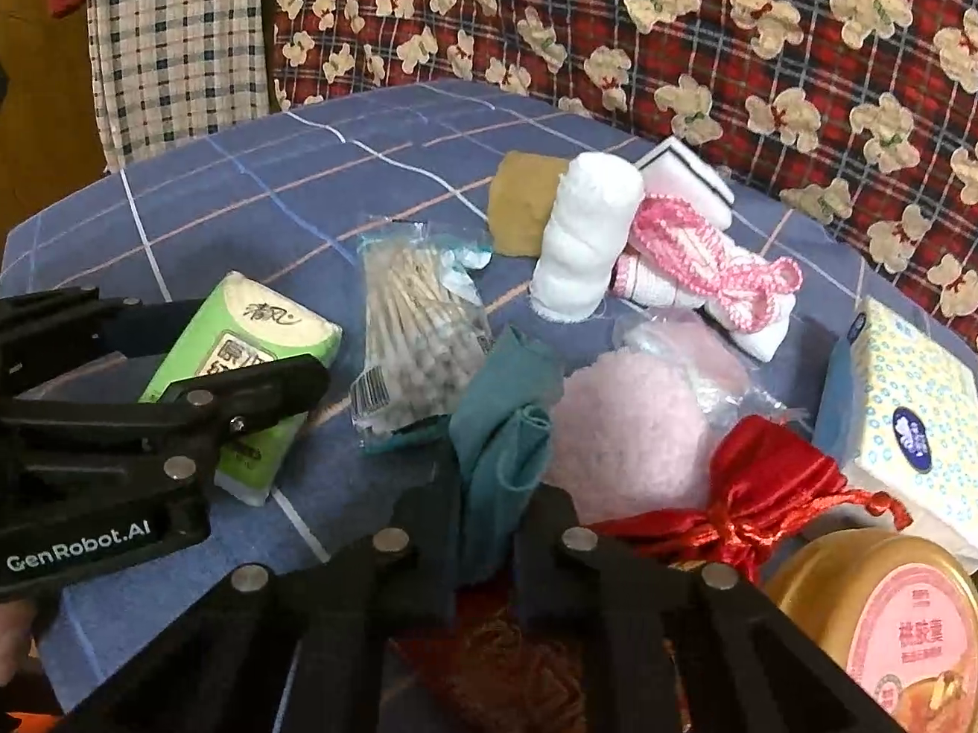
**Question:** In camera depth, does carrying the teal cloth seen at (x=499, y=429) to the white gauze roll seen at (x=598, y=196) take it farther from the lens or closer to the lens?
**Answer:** Farther.

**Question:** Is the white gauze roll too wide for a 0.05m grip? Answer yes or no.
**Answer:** No.

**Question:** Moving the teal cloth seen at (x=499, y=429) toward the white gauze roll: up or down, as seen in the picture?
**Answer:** Up.

